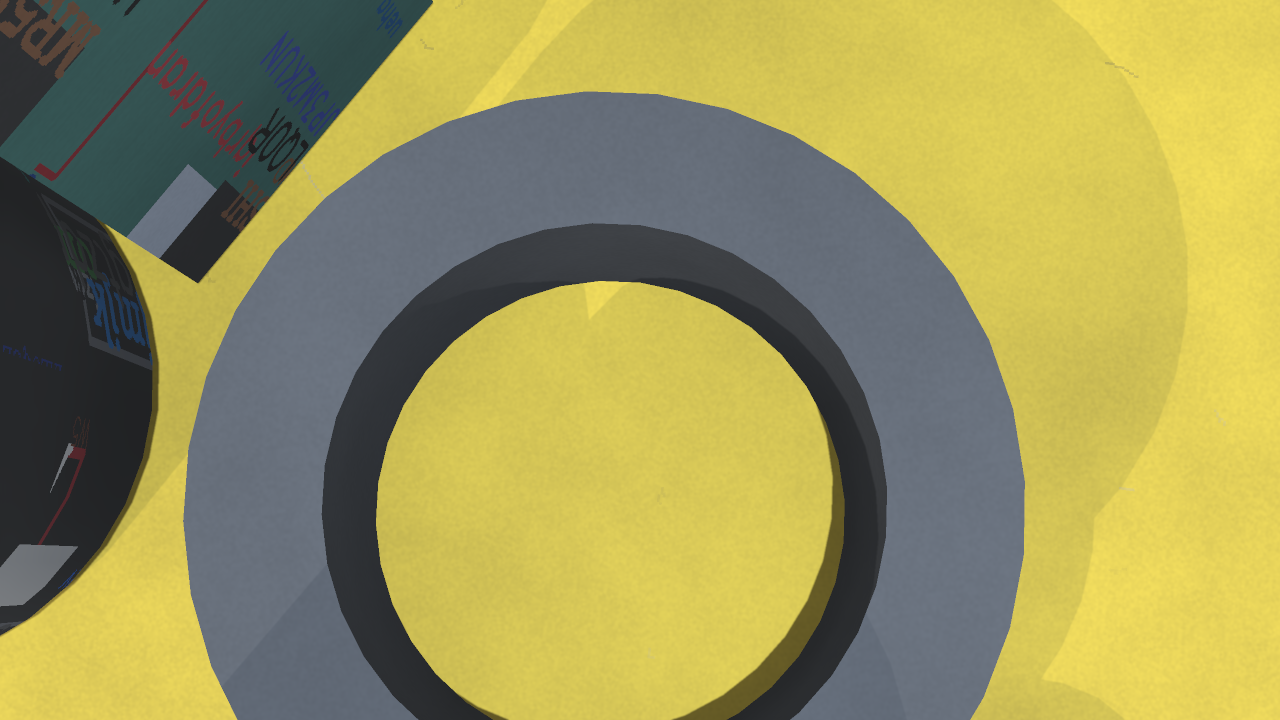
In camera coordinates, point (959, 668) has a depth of 22.8 cm.
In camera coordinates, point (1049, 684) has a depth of 27.5 cm.
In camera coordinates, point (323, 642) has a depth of 22.9 cm.
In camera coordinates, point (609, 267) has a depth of 27.0 cm.
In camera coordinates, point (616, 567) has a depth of 27.8 cm.
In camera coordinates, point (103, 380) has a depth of 25.0 cm.
